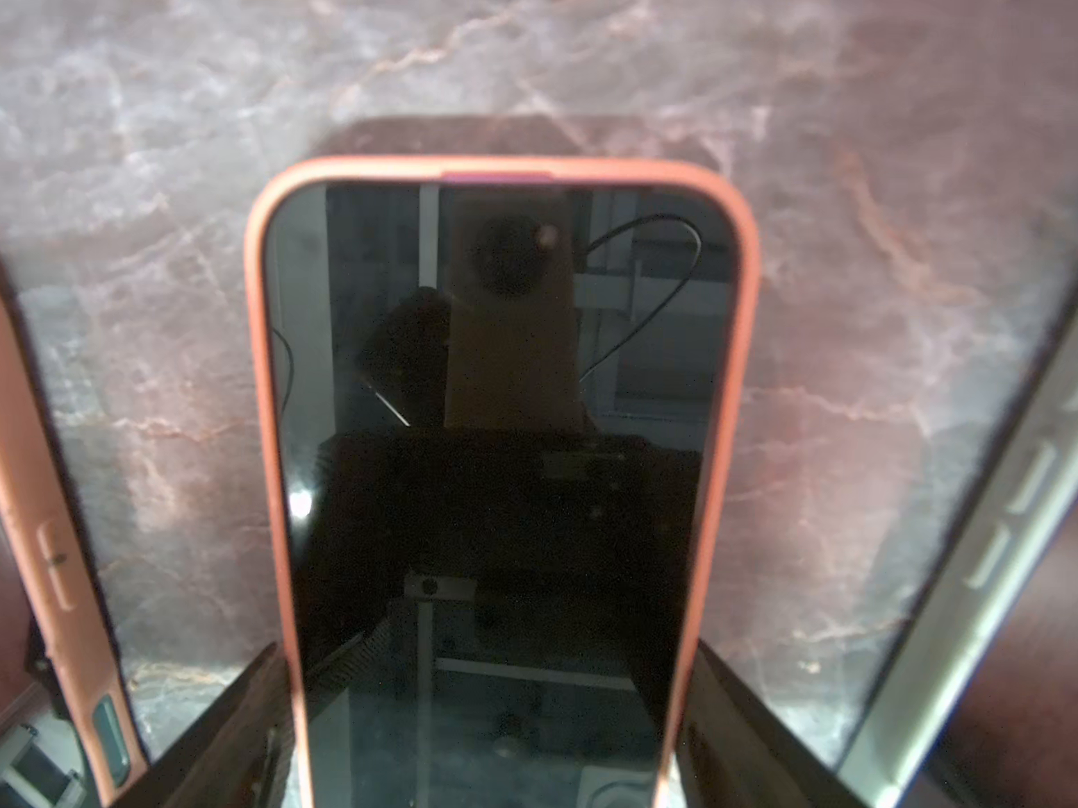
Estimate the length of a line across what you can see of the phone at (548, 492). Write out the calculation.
True span ≈ 7.7 cm
Edges: (269, 492), (722, 492)
Span in pixels = 722 − 269 = 453 px
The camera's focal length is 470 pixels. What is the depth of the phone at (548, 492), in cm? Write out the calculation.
Distance = focal length × true span ÷ span in pixels = 470 × 7.7 ÷ 453 = 8.0 cm
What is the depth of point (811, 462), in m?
0.085
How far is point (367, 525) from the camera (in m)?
0.082
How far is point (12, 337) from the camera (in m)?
0.086
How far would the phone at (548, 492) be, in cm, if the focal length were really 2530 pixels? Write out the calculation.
Distance = focal length × true span ÷ span in pixels = 2530 × 7.7 ÷ 453 = 43.0 cm
